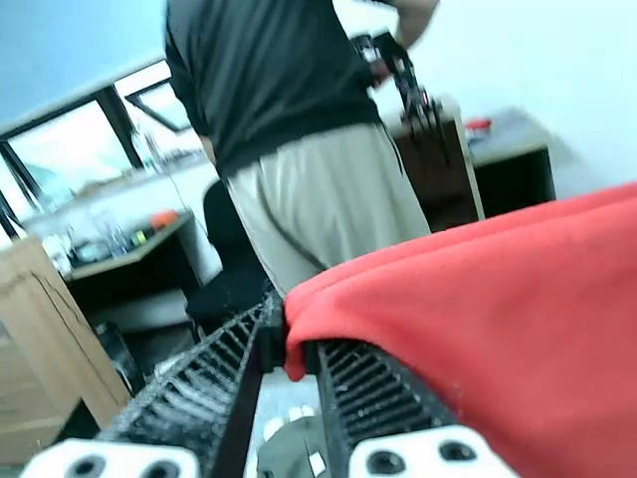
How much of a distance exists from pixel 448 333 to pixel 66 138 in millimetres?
2568

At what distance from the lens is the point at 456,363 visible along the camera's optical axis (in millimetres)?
123

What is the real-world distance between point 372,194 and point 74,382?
1394 mm

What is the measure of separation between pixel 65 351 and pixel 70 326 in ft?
0.298

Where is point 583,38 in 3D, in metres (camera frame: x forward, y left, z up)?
(1.376, -0.842, 0.597)

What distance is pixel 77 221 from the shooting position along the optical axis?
237.3 centimetres

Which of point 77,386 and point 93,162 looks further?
point 93,162

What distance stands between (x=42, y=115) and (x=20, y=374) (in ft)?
4.378

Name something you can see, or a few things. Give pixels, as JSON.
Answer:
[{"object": "red shirt", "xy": [478, 310]}]

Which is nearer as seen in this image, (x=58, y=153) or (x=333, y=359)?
(x=333, y=359)

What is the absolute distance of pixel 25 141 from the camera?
2.372 m

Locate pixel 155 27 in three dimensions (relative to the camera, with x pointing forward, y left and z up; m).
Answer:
(1.895, 0.630, 0.864)

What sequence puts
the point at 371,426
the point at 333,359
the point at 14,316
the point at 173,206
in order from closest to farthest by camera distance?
1. the point at 371,426
2. the point at 333,359
3. the point at 14,316
4. the point at 173,206

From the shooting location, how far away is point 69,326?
5.296 feet

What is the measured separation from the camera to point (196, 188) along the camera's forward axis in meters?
2.115

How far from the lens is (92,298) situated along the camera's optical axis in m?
2.507

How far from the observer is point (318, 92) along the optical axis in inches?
25.99

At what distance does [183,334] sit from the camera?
2.312 m
